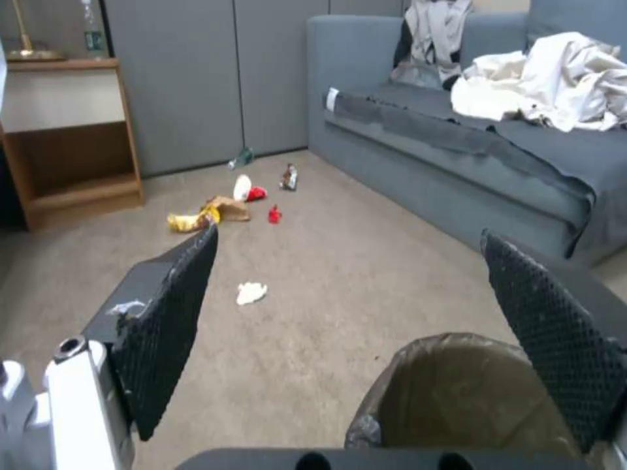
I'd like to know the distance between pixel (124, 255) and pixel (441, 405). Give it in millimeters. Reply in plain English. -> Roughly 994mm.
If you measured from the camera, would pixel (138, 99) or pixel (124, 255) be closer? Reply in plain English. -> pixel (124, 255)
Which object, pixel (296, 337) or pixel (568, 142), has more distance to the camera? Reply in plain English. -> My answer is pixel (568, 142).
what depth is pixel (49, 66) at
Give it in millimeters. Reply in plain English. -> About 995mm from the camera.
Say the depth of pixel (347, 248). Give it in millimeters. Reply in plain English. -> Depth: 1046mm.
